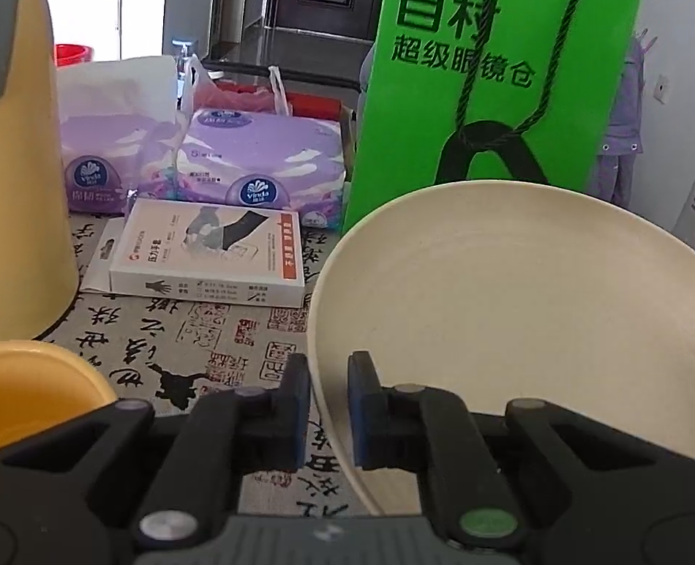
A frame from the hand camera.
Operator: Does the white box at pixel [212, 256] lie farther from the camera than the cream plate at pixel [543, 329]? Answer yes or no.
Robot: Yes.
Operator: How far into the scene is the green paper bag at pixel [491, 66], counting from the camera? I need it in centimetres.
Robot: 32.5 centimetres.
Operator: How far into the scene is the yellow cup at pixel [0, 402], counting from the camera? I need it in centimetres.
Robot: 20.2 centimetres.
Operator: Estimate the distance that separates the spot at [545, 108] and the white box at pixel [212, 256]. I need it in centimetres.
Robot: 24.7 centimetres.
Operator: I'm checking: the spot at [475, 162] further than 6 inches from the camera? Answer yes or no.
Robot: Yes.
